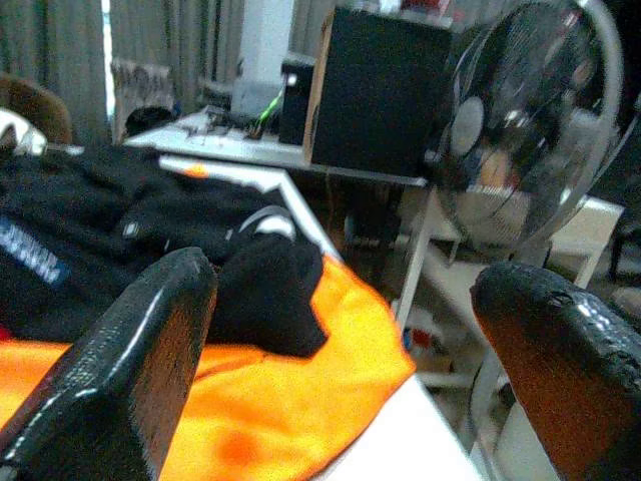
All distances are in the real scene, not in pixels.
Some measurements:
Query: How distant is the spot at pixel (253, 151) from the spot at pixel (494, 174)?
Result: 0.576 metres
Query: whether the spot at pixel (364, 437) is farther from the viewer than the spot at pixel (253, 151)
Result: no
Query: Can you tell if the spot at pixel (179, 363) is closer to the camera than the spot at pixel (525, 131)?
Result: yes
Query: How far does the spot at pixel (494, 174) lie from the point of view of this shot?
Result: 0.738 metres
